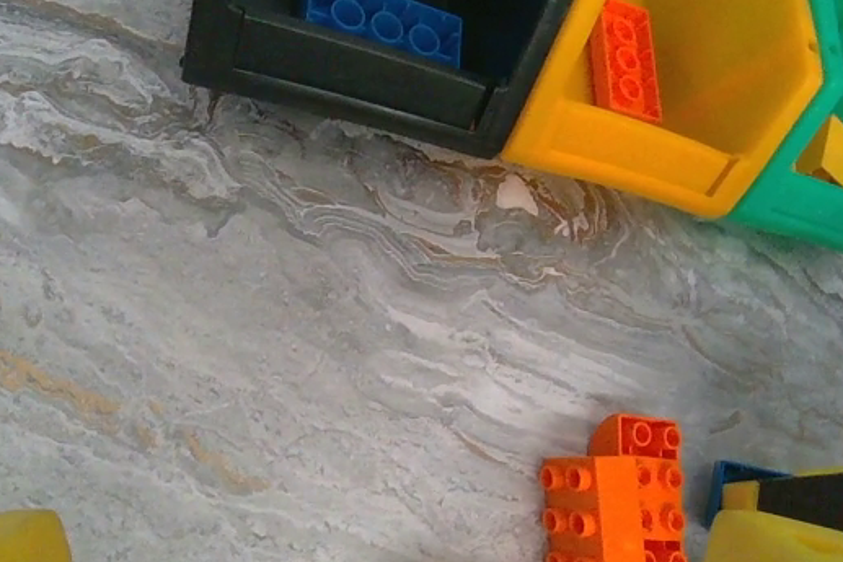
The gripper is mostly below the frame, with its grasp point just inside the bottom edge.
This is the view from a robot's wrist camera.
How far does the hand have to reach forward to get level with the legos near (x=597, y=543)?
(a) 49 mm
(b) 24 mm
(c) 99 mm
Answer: c
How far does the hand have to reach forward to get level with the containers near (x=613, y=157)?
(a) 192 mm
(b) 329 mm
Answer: a
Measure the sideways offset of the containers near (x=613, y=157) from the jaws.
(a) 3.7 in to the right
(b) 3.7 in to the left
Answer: a
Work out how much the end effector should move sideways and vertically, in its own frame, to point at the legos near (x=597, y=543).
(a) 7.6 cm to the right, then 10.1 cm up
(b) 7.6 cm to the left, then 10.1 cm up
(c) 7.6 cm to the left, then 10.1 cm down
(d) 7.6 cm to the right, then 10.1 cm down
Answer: d
